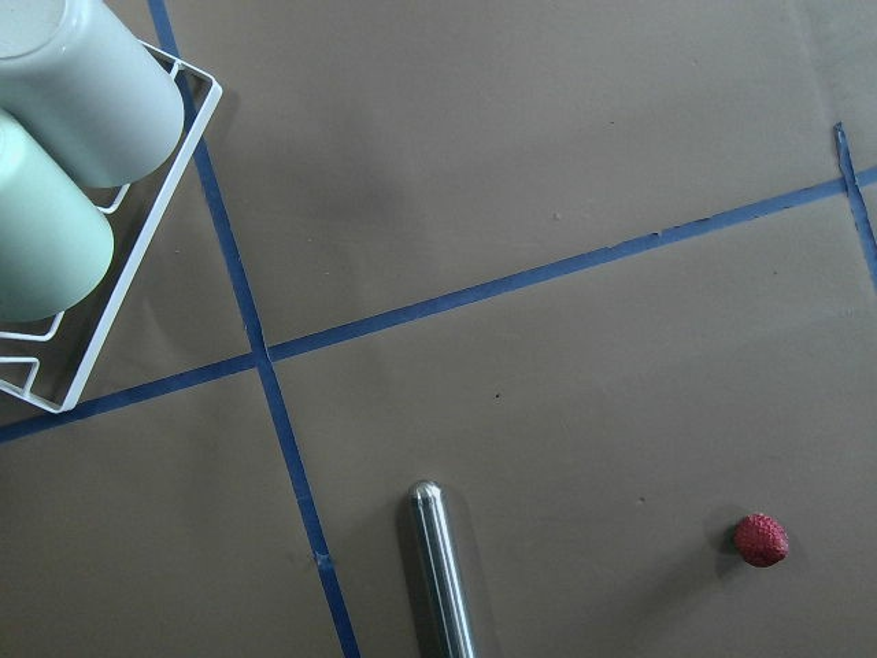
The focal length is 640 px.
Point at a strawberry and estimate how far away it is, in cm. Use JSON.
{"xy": [759, 538], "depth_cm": 39.0}
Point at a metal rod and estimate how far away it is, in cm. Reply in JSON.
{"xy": [428, 499], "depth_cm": 39.1}
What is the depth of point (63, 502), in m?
0.396
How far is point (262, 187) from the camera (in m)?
0.403
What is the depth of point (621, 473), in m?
0.410
